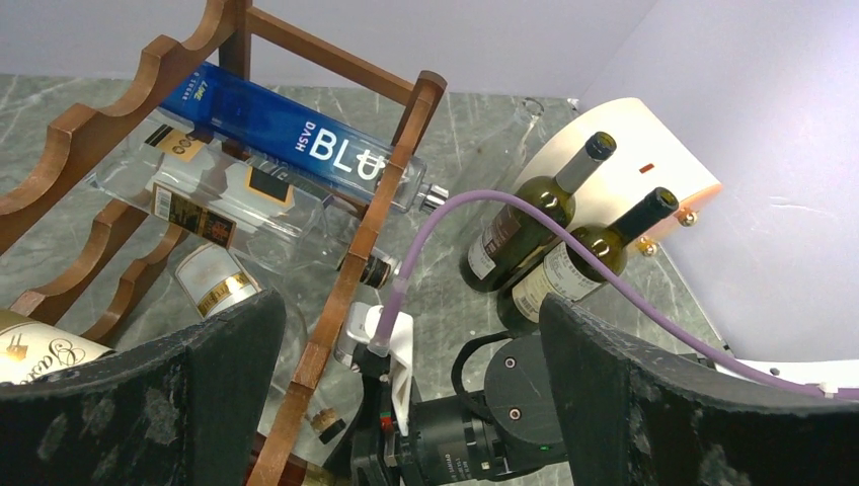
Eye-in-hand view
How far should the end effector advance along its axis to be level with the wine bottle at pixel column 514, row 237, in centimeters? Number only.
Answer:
26.7
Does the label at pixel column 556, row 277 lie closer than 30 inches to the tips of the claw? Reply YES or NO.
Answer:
YES
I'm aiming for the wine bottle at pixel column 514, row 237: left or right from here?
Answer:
right
